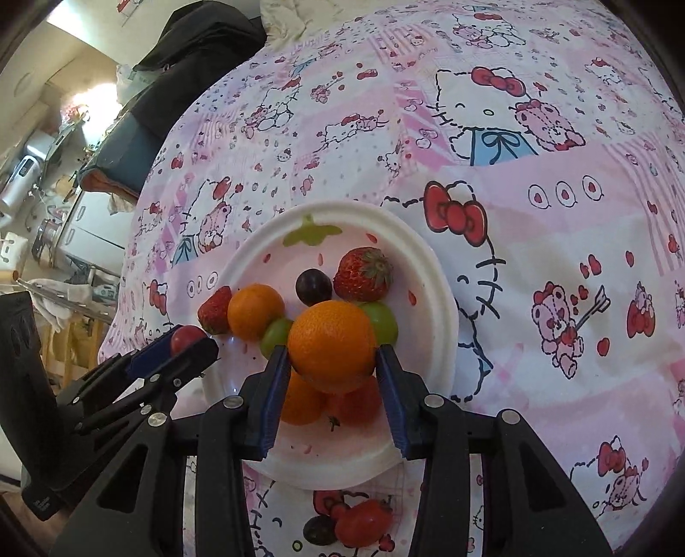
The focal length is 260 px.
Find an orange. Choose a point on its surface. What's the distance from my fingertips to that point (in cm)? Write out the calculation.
Where the fingertips would meet: at (334, 357), depth: about 12.9 cm
Orange: at (332, 341), depth: about 10.3 cm
Forward = object depth - fingertip depth = 10.3 - 12.9 = -2.6 cm
Right of the fingertips: about -0.1 cm
Down from the fingertips: about -1.4 cm
Distance = sqrt(forward^2 + right^2 + down^2) = sqrt((-2.6)^2 + (-0.1)^2 + (-1.4)^2) = 3.0 cm
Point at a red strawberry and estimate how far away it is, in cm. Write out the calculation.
Pixel: (362, 277)
Opposite edges: (335, 274), (391, 274)
Apparent span = 391 - 335 = 56 px
True span: about 3.4 cm
Depth = focal length * true span / apparent span = 260 * 3.4 / 56 = 15.8 cm
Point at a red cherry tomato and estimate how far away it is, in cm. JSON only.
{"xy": [186, 335], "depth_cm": 15.7}
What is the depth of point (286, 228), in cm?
20.7
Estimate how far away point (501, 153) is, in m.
0.134
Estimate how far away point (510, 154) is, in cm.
13.0
